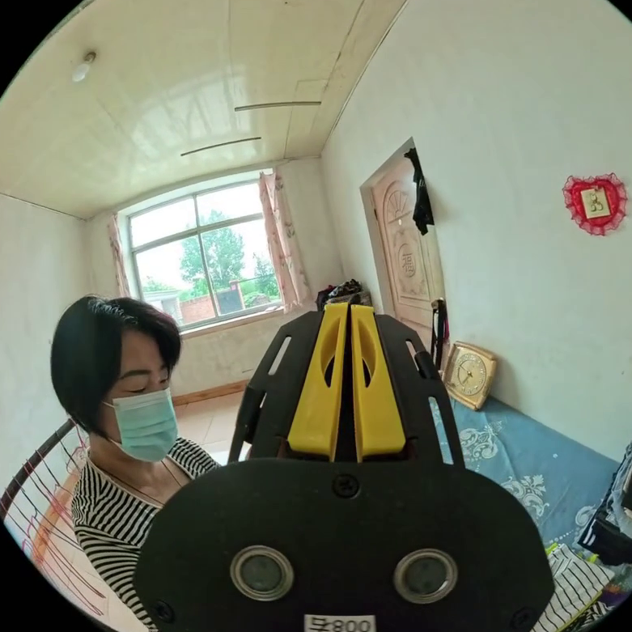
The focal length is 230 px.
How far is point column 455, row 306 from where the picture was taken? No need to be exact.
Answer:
That's 1.5m.
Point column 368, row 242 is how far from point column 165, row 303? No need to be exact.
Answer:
3.7m
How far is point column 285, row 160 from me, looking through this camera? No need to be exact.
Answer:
Roughly 3.4m.
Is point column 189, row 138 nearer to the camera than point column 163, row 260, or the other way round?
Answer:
Going with point column 189, row 138.
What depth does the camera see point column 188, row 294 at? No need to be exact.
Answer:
Its depth is about 3.8m.
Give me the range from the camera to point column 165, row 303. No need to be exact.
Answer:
Roughly 3.8m from the viewpoint.
